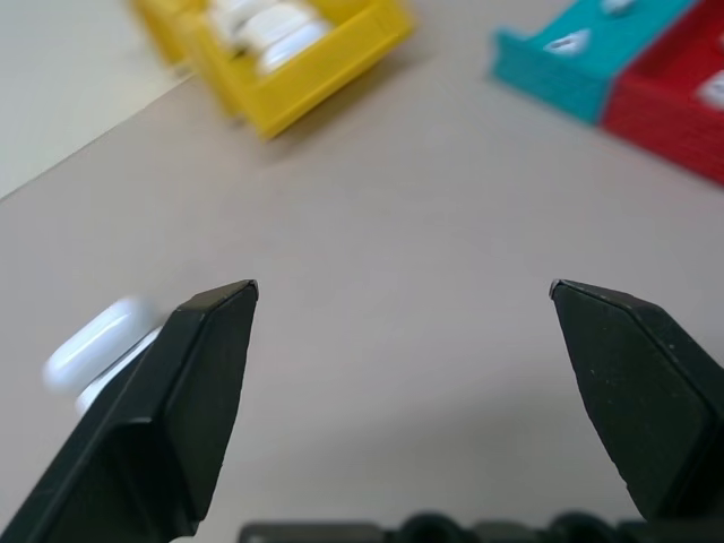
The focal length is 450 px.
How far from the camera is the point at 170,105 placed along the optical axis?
303 millimetres

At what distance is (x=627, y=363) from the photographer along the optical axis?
76mm

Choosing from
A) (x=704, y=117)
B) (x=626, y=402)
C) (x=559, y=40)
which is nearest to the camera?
(x=626, y=402)

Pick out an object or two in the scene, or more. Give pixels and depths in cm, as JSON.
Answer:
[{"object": "case", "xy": [95, 345], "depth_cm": 19.6}]

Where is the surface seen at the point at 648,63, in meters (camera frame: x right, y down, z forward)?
(0.147, -0.108, 0.227)

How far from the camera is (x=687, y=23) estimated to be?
9.21 inches

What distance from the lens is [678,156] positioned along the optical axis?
8.31 inches

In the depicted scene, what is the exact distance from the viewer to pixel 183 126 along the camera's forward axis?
0.290 metres

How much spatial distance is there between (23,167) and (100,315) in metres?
0.172

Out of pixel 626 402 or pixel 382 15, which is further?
pixel 382 15

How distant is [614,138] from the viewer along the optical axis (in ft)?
0.758

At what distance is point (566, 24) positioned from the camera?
10.81 inches

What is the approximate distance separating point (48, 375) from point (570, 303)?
228 mm

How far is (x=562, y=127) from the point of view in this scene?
240 mm

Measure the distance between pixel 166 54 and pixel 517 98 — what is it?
20.6 centimetres

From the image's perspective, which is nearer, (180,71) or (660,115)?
(660,115)

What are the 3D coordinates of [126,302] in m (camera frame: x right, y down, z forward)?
(-0.109, 0.014, 0.205)

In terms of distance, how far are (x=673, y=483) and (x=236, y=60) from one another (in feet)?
1.067
